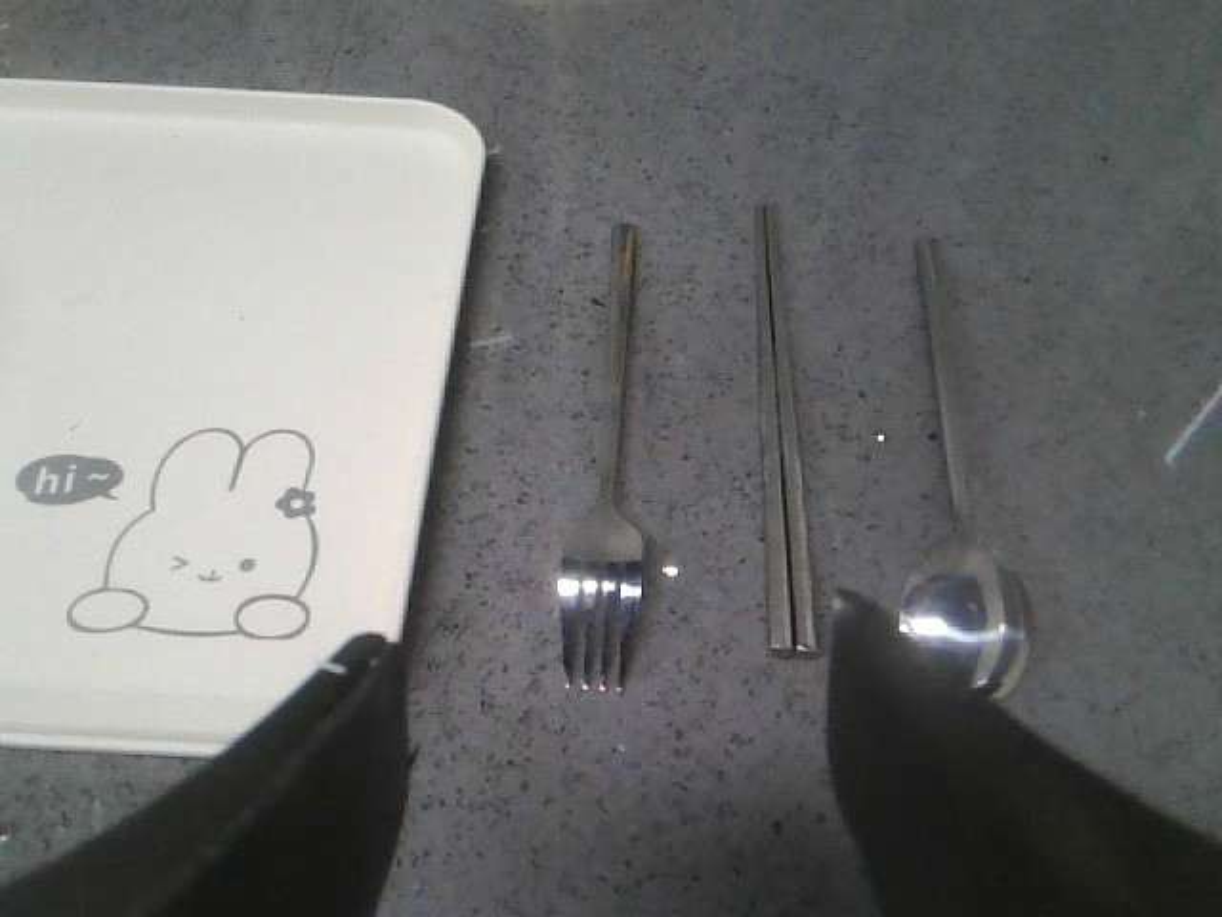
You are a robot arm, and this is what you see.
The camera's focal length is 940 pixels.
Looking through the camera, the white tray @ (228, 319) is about 333mm away.
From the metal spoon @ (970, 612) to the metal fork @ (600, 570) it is 109mm.
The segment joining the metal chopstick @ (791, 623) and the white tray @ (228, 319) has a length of 218mm.
